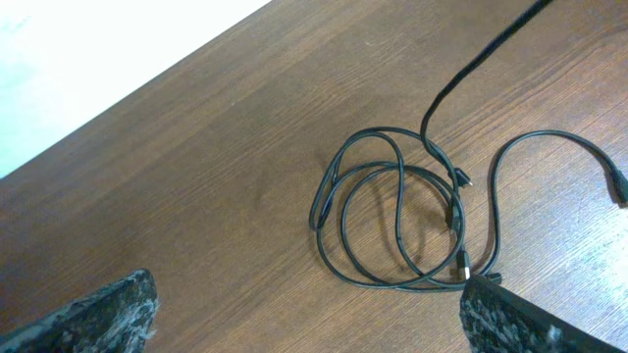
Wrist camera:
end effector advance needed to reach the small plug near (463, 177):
298 millimetres.
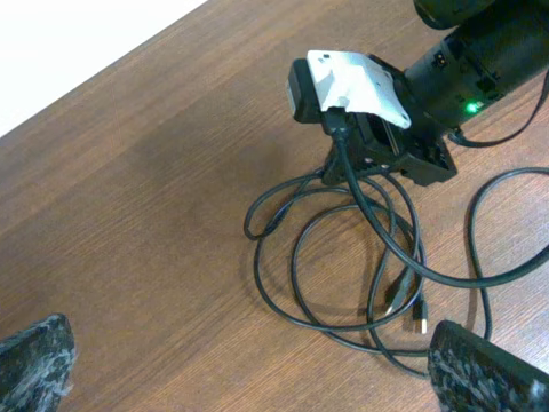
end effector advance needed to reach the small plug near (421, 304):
226 millimetres.
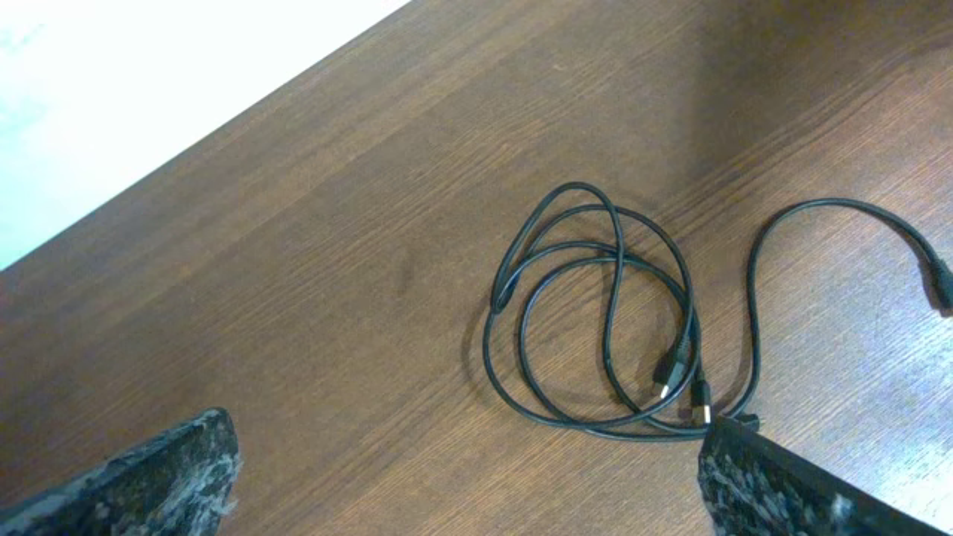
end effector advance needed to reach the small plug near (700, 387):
231 millimetres.
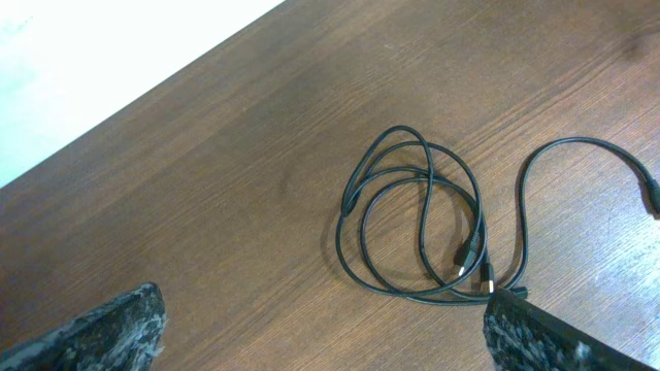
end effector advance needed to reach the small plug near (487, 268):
231 millimetres.
